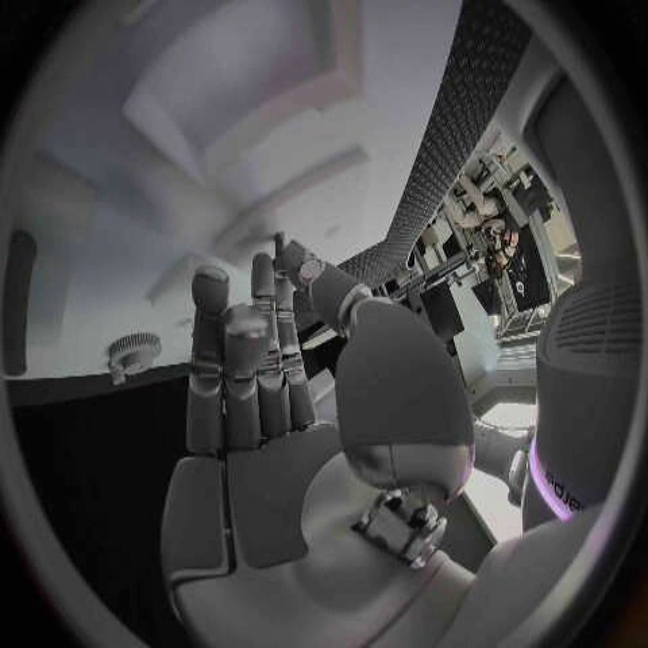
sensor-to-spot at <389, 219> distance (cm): 19.4
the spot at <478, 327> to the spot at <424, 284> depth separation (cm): 154.7
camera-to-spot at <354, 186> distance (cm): 11.2
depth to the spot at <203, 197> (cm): 7.1
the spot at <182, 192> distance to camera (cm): 6.1
